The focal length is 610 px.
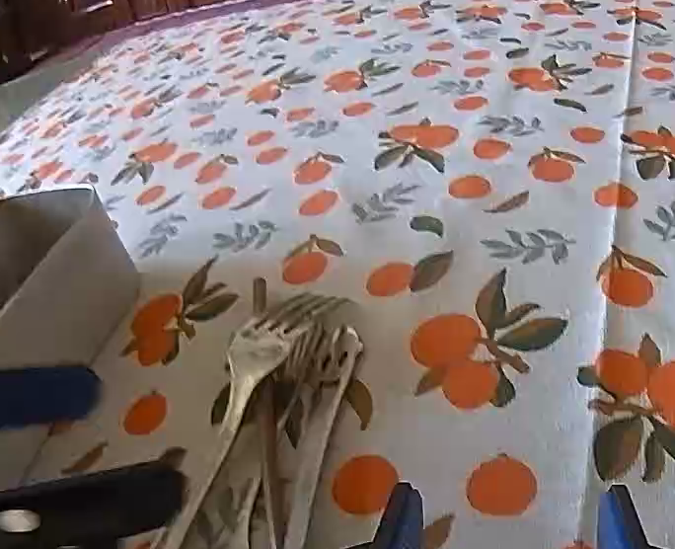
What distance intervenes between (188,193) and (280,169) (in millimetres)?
60

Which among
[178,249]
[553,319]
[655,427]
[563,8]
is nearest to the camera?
[655,427]

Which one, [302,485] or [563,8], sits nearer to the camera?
[302,485]

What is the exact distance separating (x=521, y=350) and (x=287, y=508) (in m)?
0.096

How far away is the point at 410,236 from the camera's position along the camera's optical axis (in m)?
0.268

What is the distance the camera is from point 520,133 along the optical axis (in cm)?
31.8

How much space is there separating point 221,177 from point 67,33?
178.3 cm

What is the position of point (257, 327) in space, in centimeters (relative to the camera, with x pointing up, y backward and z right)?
(-1.9, -22.6, -3.0)

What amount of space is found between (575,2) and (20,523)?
22.18 inches

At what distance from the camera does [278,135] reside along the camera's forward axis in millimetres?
390

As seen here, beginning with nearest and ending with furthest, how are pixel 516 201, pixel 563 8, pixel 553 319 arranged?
pixel 553 319
pixel 516 201
pixel 563 8

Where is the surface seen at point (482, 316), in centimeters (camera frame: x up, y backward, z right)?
(-1.5, -22.0, 5.3)

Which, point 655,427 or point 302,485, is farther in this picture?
point 302,485

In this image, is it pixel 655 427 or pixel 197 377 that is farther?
pixel 197 377

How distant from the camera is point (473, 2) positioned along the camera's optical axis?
0.542 metres

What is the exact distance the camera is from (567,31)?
0.433 metres

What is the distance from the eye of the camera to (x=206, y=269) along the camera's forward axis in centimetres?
29.4

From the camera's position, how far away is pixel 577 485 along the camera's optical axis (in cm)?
15.8

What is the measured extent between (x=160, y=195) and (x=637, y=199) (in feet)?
0.908

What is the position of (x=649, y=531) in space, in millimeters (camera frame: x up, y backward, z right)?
(-70, -139, 83)

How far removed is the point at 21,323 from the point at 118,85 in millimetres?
477

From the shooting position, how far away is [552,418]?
0.178m

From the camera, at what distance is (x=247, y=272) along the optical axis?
0.283 m
